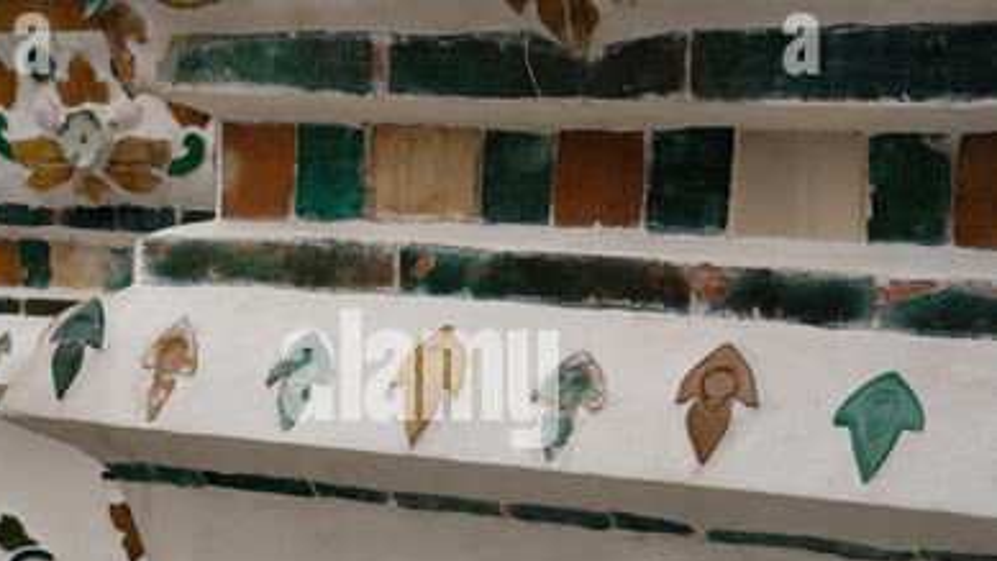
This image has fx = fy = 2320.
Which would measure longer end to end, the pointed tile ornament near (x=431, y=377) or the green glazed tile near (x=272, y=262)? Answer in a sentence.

The bigger of the two, the pointed tile ornament near (x=431, y=377) or the green glazed tile near (x=272, y=262), is the green glazed tile.

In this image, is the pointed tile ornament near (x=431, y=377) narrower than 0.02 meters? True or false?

False.

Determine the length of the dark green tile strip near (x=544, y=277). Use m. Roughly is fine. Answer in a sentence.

Physically, the dark green tile strip near (x=544, y=277) is about 0.2 meters in length.

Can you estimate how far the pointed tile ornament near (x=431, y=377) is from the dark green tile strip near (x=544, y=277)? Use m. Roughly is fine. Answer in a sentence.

A straight line from the dark green tile strip near (x=544, y=277) to the pointed tile ornament near (x=431, y=377) would be 0.1 meters long.

